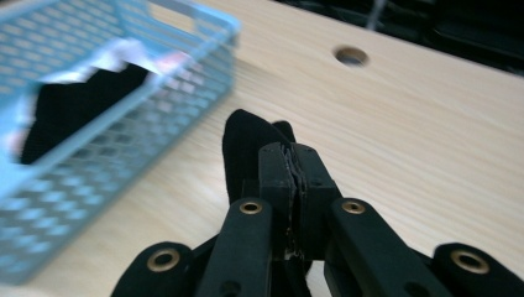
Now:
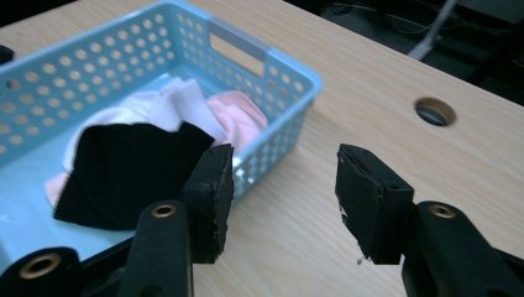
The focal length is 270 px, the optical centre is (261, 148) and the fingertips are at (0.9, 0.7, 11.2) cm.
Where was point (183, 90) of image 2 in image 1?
[127, 49]
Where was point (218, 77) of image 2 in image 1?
[161, 44]
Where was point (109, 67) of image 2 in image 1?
[68, 33]
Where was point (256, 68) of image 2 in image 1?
[190, 26]
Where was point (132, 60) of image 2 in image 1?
[90, 28]
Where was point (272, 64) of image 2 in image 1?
[200, 18]
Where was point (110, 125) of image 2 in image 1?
[67, 84]
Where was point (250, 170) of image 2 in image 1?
[187, 99]
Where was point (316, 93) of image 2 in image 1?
[235, 30]
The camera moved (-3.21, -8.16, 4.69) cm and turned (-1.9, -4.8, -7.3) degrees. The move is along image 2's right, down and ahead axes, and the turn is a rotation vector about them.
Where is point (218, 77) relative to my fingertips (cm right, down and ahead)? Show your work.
Match in image 1: (161, 44)
Lens distortion: small
With the camera's turn undone = (161, 44) rotated by (1.9, 4.8, 7.3) degrees = (199, 26)
Shift in y = 26 - 77 = -51 px
Pixels from centre = 26 - 148 = -122 px
Depth = (focal length * move down - pixels from centre * move ahead) / shift = (270 * (-8.16) - (-122) * 4.69) / (-51) = (-2203.2 - (-572.18)) / (-51) = -1631.02 / (-51) = 32.0 cm
Right of the camera = (x - centre x) * depth / focal length = (218 - 261) * 32.0 / 270 = -5.1 cm
Down from the camera = (y - centre y) * depth / focal length = (77 - 148) * 32.0 / 270 = -8.4 cm
Offset = (right, down, depth) - fingertips = (-5.1, -8.4, 32.0) - (0.9, 0.7, 11.2) = (-6.0, -9.1, 20.8) cm
Would closing now pinch that exact spot? no
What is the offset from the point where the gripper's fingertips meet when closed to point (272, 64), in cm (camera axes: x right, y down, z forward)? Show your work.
Match in image 1: (200, 18)
Lens distortion: small
With the camera's turn undone = (200, 18) rotated by (1.9, 4.8, 7.3) degrees = (240, 3)
Shift in y = 3 - 64 = -61 px
Pixels from centre = 3 - 148 = -145 px
Depth = (focal length * move down - pixels from centre * move ahead) / shift = (270 * (-8.16) - (-145) * 4.69) / (-61) = (-2203.2 - (-680.05)) / (-61) = -1523.15 / (-61) = 25.0 cm
Right of the camera = (x - centre x) * depth / focal length = (272 - 261) * 25.0 / 270 = 1.0 cm
Down from the camera = (y - centre y) * depth / focal length = (64 - 148) * 25.0 / 270 = -7.8 cm
Offset = (right, down, depth) - fingertips = (1.0, -7.8, 25.0) - (0.9, 0.7, 11.2) = (0.1, -8.5, 13.8) cm
Would closing now pinch that exact spot? no
